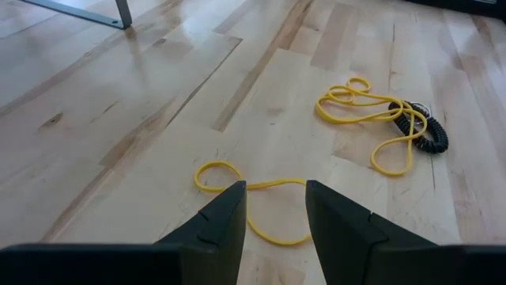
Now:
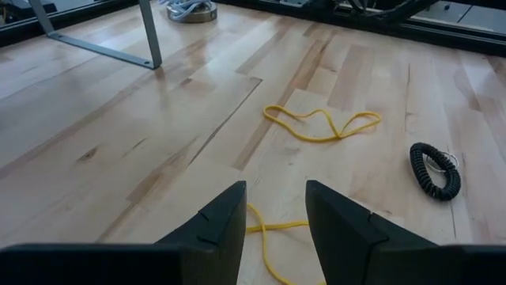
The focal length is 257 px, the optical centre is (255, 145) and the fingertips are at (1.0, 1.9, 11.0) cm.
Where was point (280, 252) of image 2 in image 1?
[263, 211]
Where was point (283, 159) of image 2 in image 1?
[264, 119]
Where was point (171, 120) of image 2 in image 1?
[145, 82]
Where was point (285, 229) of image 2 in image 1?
[268, 188]
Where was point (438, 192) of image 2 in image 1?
[421, 149]
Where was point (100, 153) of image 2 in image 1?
[67, 118]
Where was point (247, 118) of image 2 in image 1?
[226, 78]
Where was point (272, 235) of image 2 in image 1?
[254, 194]
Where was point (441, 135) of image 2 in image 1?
[424, 94]
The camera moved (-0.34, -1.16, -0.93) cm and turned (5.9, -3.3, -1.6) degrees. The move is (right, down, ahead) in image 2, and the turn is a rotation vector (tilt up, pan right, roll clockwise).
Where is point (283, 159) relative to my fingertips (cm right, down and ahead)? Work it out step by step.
Match in image 1: (264, 119)
Lens distortion: small
Corrected for the turn = (264, 119) rotated by (-5.9, 3.3, 1.6) degrees = (279, 146)
Parallax in y = 146 - 159 = -13 px
Pixels from centre = 146 - 145 = 1 px
Depth = (focal length * move down - pixels from centre * move ahead) / parallax = (257 * (-1.16) - 1 * (-0.93)) / (-13) = (-298.12 - (-0.93)) / (-13) = -297.19 / (-13) = 22.9 cm
Right of the camera = (x - centre x) * depth / focal length = (283 - 255) * 22.9 / 257 = 2.5 cm
Down from the camera = (y - centre y) * depth / focal length = (159 - 145) * 22.9 / 257 = 1.2 cm
Offset = (right, down, depth) - fingertips = (2.5, 1.2, 22.9) - (1.0, 1.9, 11.0) = (1.5, -0.7, 11.9) cm
Is that point where the fingertips would close? no
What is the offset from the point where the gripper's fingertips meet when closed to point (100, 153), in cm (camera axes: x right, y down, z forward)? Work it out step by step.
Match in image 1: (67, 118)
Lens distortion: small
Corrected for the turn = (67, 118) rotated by (-5.9, 3.3, 1.6) degrees = (90, 140)
Parallax in y = 140 - 153 = -13 px
Pixels from centre = 140 - 145 = -5 px
Depth = (focal length * move down - pixels from centre * move ahead) / parallax = (257 * (-1.16) - (-5) * (-0.93)) / (-13) = (-298.12 - 4.65) / (-13) = -302.77 / (-13) = 23.3 cm
Right of the camera = (x - centre x) * depth / focal length = (100 - 255) * 23.3 / 257 = -14.1 cm
Down from the camera = (y - centre y) * depth / focal length = (153 - 145) * 23.3 / 257 = 0.7 cm
Offset = (right, down, depth) - fingertips = (-14.1, 0.7, 23.3) - (1.0, 1.9, 11.0) = (-15.1, -1.2, 12.3) cm
Is that point where the fingertips would close? no
